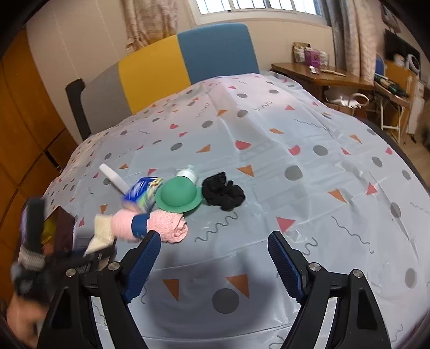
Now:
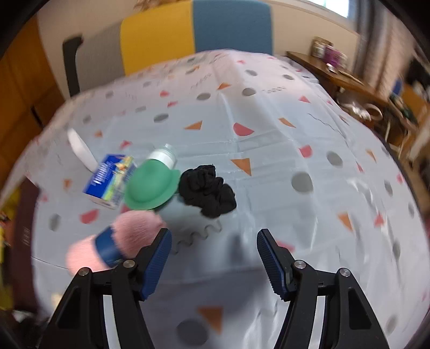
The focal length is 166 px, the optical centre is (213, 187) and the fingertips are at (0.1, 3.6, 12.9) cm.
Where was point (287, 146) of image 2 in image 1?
[279, 149]
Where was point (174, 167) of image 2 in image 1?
[197, 182]
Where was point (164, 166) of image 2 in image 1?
[190, 181]
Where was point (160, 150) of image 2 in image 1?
[184, 169]
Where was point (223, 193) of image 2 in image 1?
[235, 191]
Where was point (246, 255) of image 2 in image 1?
[259, 233]
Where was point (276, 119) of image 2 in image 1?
[267, 130]
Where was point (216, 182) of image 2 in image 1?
[228, 184]
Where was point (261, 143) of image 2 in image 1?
[258, 151]
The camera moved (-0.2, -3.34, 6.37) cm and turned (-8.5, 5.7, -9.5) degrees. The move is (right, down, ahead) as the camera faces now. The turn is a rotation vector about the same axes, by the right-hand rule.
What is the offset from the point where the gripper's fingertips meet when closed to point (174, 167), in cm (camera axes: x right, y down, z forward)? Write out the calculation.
Same point in image 1: (197, 182)
Lens distortion: too large to triangulate
Estimated depth ≈ 20.6 cm
Right of the camera ≈ -5.0 cm
Down from the camera ≈ -2.5 cm
Offset = (right, down, depth) − fingertips = (-5.0, -2.5, 20.6) − (0.1, 3.6, 12.9) = (-5.1, -6.1, 7.7) cm
Would closing now pinch that exact spot? no
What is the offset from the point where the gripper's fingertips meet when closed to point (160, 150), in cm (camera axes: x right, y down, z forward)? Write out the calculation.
Same point in image 1: (184, 169)
Lens distortion: too large to triangulate
Estimated depth ≈ 19.6 cm
Right of the camera ≈ -6.6 cm
Down from the camera ≈ -4.7 cm
Offset = (right, down, depth) − fingertips = (-6.6, -4.7, 19.6) − (0.1, 3.6, 12.9) = (-6.7, -8.3, 6.7) cm
Would closing now pinch that exact spot? no
